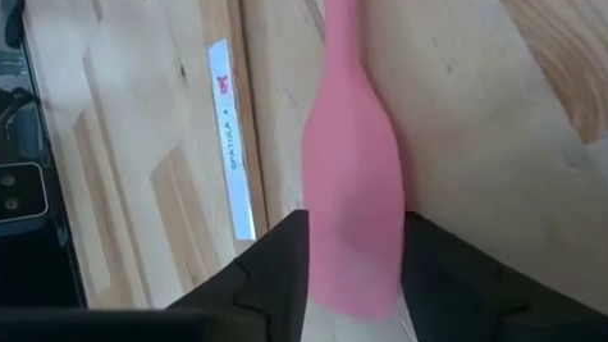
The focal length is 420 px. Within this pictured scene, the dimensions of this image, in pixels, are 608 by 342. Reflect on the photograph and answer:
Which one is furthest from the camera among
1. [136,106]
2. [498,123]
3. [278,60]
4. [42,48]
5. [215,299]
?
[42,48]

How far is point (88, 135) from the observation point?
0.878ft

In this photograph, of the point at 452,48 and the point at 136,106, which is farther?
the point at 136,106

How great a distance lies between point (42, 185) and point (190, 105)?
0.199m

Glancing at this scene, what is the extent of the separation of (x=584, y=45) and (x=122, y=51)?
0.693 feet

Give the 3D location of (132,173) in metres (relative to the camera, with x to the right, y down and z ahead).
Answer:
(-0.092, 0.001, 0.226)

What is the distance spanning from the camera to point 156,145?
0.664 feet

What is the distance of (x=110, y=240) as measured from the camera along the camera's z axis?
0.257 meters

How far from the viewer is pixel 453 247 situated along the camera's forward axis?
0.257 ft

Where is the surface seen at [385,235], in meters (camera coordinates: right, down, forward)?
(0.020, 0.016, 0.102)

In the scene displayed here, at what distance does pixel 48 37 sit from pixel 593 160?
0.351 m

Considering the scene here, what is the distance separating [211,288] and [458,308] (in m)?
0.040

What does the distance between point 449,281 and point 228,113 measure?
0.329 feet

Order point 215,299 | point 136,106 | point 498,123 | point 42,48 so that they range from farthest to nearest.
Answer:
point 42,48 > point 136,106 > point 498,123 > point 215,299

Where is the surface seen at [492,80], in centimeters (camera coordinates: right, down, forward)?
(4.1, -2.0, 8.9)

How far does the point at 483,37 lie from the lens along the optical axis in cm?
8.9

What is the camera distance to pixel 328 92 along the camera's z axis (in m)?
0.109

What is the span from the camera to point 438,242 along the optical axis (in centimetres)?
8.1

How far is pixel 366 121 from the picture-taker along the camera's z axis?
102mm

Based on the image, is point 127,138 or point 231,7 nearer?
point 231,7

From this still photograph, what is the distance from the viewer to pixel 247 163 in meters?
0.145

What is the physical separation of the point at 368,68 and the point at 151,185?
5.53 inches

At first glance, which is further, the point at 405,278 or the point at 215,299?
the point at 405,278
